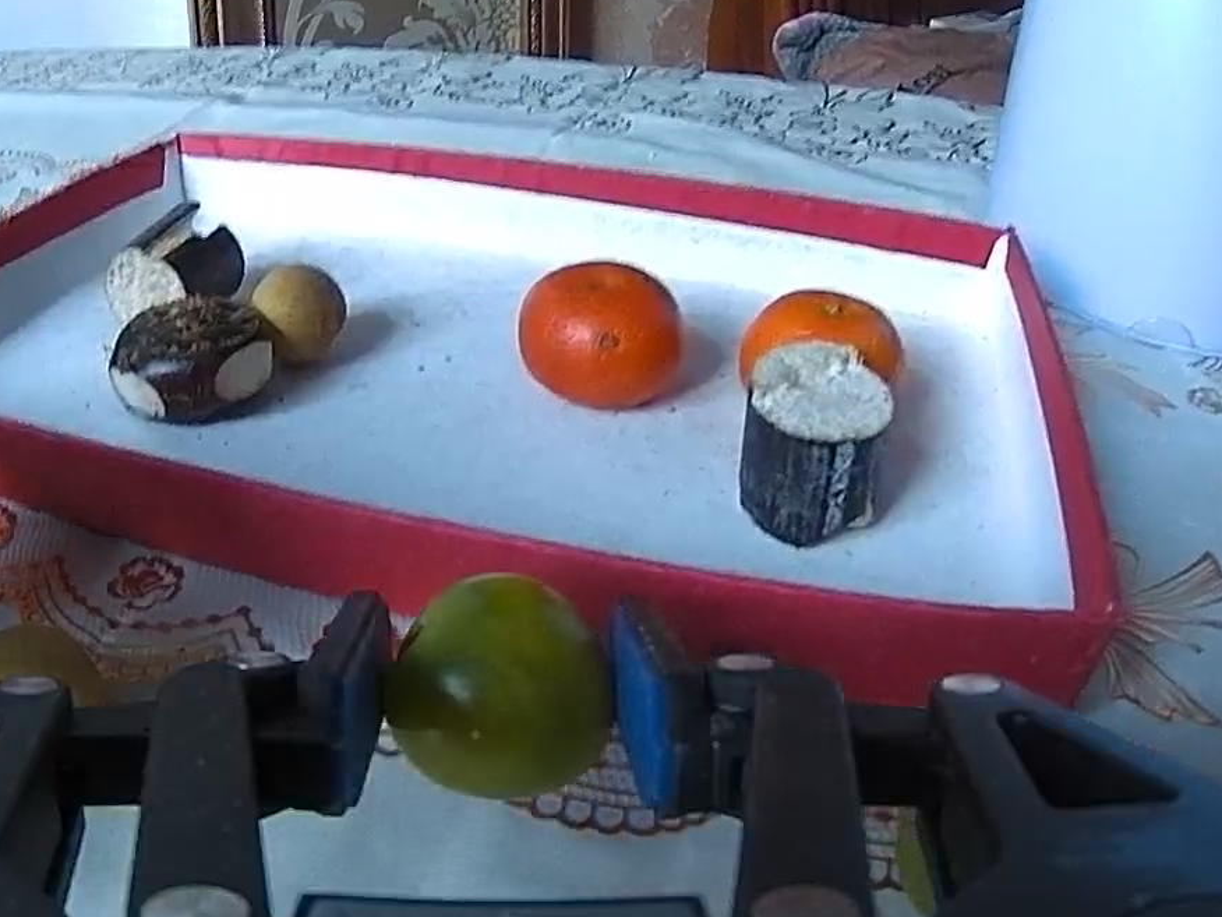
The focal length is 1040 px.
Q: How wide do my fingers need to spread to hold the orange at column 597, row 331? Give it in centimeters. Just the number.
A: 4.3
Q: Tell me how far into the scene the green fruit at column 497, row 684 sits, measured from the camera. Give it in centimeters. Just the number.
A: 12.3
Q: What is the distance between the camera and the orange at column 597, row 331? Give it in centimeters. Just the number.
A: 26.1
